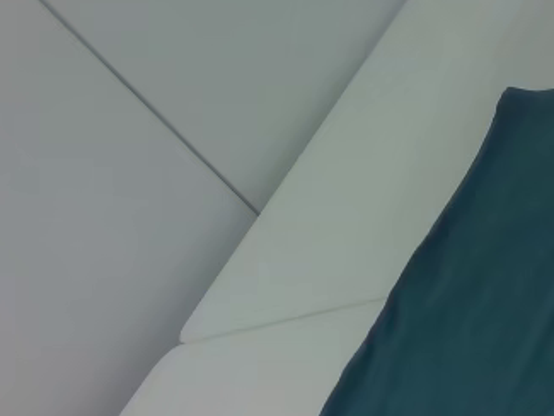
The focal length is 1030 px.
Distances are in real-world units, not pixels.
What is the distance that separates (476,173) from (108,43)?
49.3 centimetres

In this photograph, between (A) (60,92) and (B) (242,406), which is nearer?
(B) (242,406)

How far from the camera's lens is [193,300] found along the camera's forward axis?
1.074 meters

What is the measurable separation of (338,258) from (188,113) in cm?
34.3

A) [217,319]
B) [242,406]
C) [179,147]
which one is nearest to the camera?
[242,406]

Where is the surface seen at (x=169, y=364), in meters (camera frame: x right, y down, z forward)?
(-0.099, 0.143, 0.962)

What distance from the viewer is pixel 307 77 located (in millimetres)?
1201

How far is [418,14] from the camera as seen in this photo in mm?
1203

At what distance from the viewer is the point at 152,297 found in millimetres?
1055

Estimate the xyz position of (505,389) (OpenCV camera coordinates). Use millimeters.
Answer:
(117, 93, 540)

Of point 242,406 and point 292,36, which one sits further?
point 292,36

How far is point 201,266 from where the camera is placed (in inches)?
42.82

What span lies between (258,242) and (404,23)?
1.187 feet

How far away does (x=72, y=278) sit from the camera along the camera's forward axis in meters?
1.020

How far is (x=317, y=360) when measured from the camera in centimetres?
73.6

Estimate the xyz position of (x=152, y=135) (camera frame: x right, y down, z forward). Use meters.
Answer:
(-0.132, -0.077, 1.090)

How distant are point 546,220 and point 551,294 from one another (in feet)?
0.240

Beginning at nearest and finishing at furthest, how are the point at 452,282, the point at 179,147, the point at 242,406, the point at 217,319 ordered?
the point at 452,282
the point at 242,406
the point at 217,319
the point at 179,147

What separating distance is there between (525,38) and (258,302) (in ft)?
1.066

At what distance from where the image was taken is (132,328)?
1.039m

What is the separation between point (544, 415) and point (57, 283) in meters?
0.613

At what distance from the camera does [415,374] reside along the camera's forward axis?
617 mm

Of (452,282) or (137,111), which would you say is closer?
(452,282)
